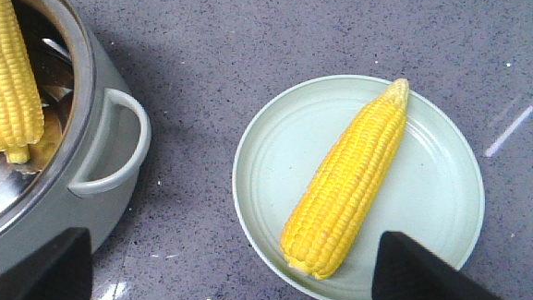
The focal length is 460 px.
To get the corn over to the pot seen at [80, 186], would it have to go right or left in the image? left
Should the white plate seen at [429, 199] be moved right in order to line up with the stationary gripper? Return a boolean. false
